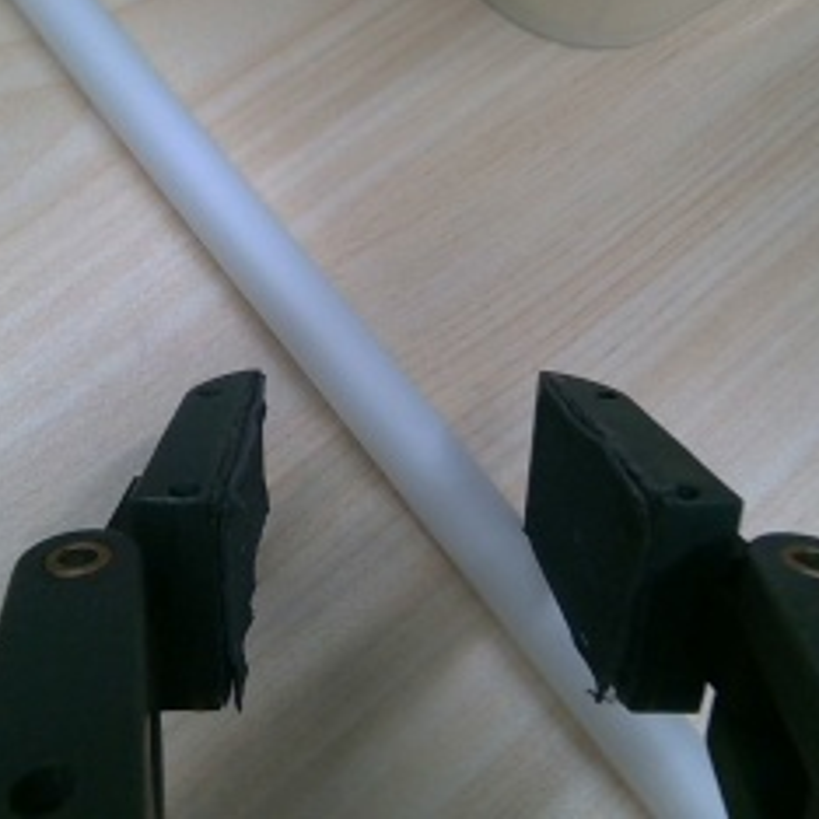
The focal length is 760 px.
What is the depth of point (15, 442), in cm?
11.7
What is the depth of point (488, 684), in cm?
11.1
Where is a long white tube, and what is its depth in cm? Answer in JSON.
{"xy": [652, 743], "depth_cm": 9.3}
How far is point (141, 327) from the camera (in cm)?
12.5
